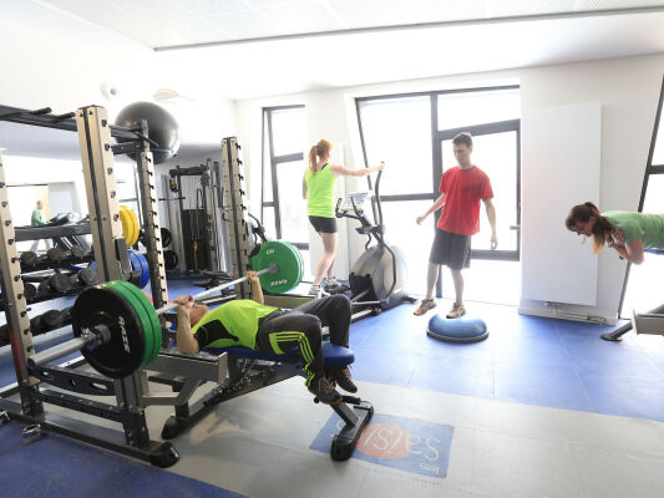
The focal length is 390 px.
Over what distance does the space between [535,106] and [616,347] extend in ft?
6.92

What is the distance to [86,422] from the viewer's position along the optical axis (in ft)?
7.10

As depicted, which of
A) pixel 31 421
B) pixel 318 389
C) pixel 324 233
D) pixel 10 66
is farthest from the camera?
pixel 324 233

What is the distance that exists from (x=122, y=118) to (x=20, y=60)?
83cm

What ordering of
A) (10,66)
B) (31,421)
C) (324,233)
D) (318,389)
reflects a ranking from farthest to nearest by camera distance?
(324,233) → (10,66) → (31,421) → (318,389)

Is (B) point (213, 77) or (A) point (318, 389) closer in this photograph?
(A) point (318, 389)

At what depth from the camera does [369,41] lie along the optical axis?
307 cm

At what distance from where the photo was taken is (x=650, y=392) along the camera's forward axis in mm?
2145

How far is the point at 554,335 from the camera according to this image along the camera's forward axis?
3.07 metres

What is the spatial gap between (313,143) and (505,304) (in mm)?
2793

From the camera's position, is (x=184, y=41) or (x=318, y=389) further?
(x=184, y=41)

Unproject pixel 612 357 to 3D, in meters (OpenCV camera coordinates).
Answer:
(1.93, 0.75, 2.62)

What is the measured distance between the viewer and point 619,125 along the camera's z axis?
123 inches

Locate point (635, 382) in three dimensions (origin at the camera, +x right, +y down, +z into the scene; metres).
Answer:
(1.82, 0.80, 2.26)

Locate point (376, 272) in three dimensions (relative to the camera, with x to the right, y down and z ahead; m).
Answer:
(0.44, 0.22, 3.80)

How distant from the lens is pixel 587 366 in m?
2.50

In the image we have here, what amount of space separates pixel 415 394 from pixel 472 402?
32 centimetres

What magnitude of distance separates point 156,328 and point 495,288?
3823mm

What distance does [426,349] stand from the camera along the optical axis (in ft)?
9.53

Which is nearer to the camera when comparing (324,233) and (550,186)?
(550,186)

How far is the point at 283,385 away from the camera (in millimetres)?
2476

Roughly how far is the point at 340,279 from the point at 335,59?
2.48 m

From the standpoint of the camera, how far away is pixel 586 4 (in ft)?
7.76
